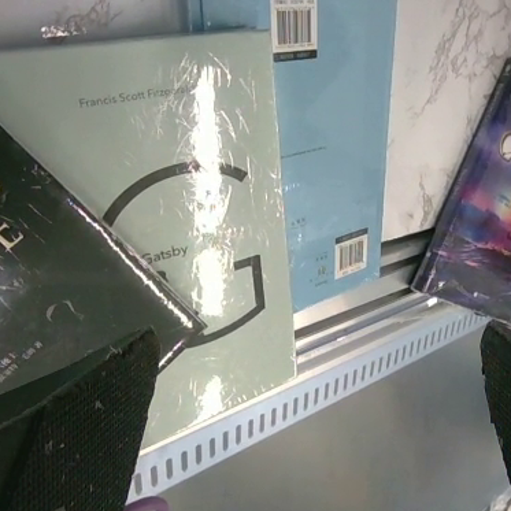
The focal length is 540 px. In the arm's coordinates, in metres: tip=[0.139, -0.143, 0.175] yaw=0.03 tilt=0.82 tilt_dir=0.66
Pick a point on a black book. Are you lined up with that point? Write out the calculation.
Black book: at (3, 281)
Going straight down, the gripper lands at: (116, 205)
Offset right in the picture ≈ -0.055 m
Offset up in the picture ≈ -0.017 m
Picture right, in the arm's axes = (cos(yaw), sin(yaw)) = (cos(0.03), sin(0.03)) = (1.000, 0.030)
Picture up, in the arm's axes = (-sin(yaw), cos(yaw)) = (-0.030, 1.000)
Move = offset right · picture right + offset up · picture up = -0.055 · (1.000, 0.030) + (-0.017) · (-0.030, 1.000) = (-0.054, -0.019) m
New position = tip + move = (0.139, -0.143) + (-0.054, -0.019) = (0.085, -0.162) m
Length of the move = √((-0.054)² + (-0.019)²) = 0.057 m
Lined up (within 0.02 m)? 0.057 ≥ 0.02, so no
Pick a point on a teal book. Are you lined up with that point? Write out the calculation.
Teal book: at (155, 129)
Going straight down, the gripper lands at: (116, 205)
Offset right in the picture ≈ 0.023 m
Offset up in the picture ≈ 0.032 m
Picture right, in the arm's axes = (cos(yaw), sin(yaw)) = (cos(0.03), sin(0.03)) = (1.000, 0.030)
Picture up, in the arm's axes = (-sin(yaw), cos(yaw)) = (-0.030, 1.000)
Move = offset right · picture right + offset up · picture up = 0.023 · (1.000, 0.030) + 0.032 · (-0.030, 1.000) = (0.022, 0.033) m
New position = tip + move = (0.139, -0.143) + (0.022, 0.033) = (0.161, -0.110) m
Length of the move = √(0.022² + 0.033²) = 0.040 m
Lined up (within 0.02 m)? 0.040 ≥ 0.02, so no
